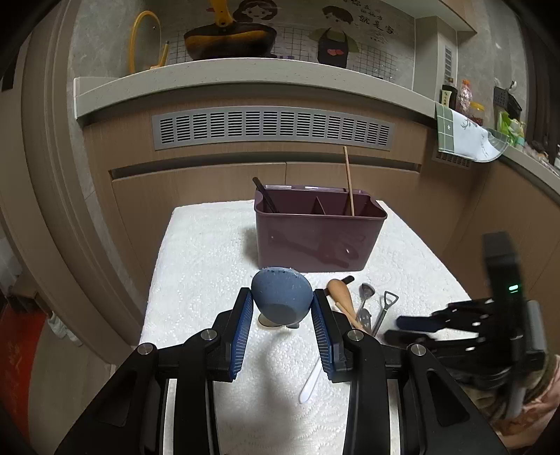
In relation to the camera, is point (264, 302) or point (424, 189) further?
point (424, 189)

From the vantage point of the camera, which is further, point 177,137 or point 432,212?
point 432,212

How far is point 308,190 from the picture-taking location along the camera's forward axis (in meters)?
0.33

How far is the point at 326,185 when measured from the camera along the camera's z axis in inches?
21.07

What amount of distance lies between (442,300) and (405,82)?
122.2 cm

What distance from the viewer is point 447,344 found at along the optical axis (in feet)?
0.41

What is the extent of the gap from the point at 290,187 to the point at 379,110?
0.35 m

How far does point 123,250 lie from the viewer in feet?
1.68

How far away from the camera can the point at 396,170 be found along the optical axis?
543 millimetres

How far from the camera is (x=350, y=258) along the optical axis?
1.046ft

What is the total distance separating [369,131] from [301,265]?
38.9 cm

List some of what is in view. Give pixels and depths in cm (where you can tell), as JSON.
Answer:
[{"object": "purple divided caddy", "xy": [318, 234], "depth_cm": 28.6}, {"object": "grey vent", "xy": [273, 126], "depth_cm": 42.2}, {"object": "blue spoon", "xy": [281, 297], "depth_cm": 10.2}, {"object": "chopstick", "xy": [349, 182]}, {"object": "dish rack", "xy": [502, 99]}, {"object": "dark utensil", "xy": [262, 189], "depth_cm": 31.4}]

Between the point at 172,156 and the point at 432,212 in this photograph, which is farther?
the point at 432,212

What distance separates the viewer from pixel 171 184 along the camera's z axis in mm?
448

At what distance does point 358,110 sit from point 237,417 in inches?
23.58

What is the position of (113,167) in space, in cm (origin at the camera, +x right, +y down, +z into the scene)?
(-39.9, -16.5, 38.0)

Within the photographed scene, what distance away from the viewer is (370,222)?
280 mm

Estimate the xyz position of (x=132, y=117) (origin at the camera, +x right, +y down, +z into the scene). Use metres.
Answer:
(-0.322, -0.258, 0.331)
